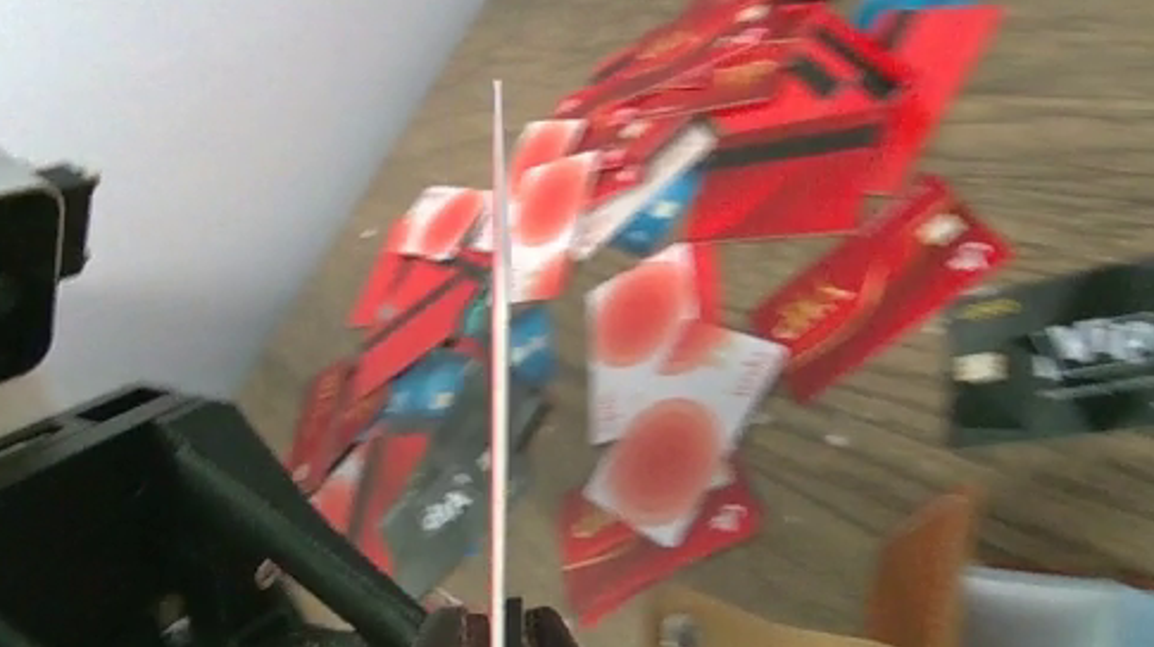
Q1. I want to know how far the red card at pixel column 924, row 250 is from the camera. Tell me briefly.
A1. 321 millimeters, roughly.

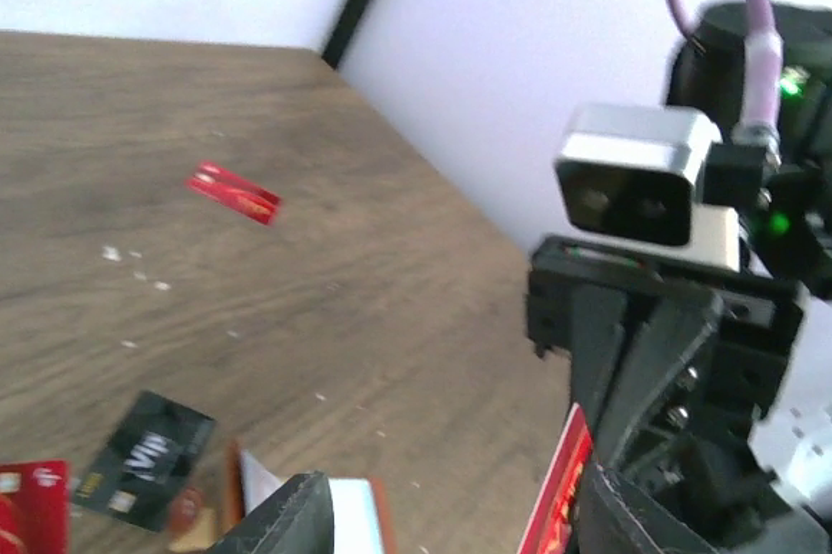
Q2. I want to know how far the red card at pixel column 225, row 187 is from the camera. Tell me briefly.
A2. 555 millimeters, roughly.

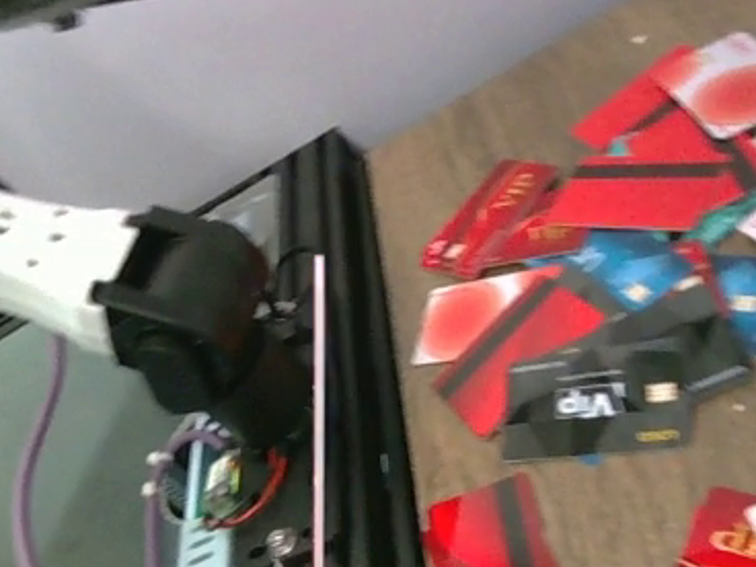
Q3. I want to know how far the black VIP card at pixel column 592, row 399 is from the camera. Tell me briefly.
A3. 374 millimeters, roughly.

